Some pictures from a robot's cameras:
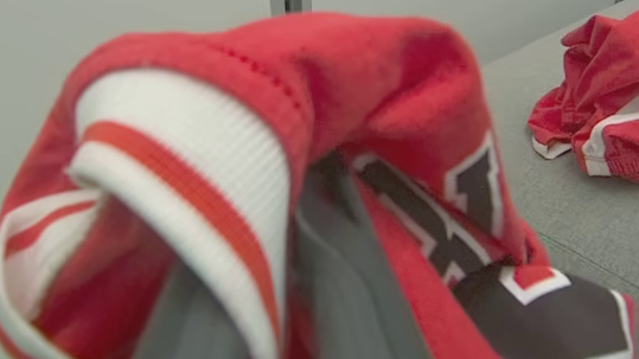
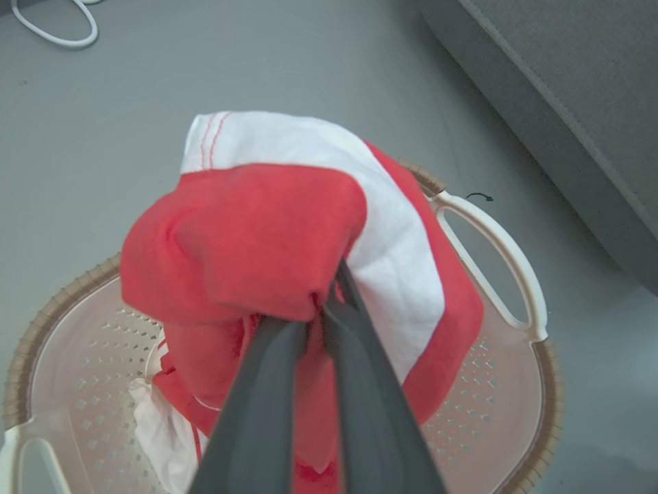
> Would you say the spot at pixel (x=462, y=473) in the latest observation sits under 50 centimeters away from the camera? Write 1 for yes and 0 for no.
1
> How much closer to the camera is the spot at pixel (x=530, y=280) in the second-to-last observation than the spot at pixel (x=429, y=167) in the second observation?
28.9 centimeters
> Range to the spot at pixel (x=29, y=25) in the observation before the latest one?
About 57.2 centimeters
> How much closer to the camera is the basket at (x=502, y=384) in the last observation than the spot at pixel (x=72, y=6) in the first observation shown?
35.5 centimeters
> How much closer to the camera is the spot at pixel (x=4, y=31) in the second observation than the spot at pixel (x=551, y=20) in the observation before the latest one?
91.7 centimeters
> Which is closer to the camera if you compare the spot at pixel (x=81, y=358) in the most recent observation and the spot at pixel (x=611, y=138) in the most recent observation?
The spot at pixel (x=81, y=358) in the most recent observation
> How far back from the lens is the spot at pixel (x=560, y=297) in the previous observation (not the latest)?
About 13.0 centimeters
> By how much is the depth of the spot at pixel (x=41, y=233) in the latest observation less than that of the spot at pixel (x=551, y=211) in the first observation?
16.2 centimeters
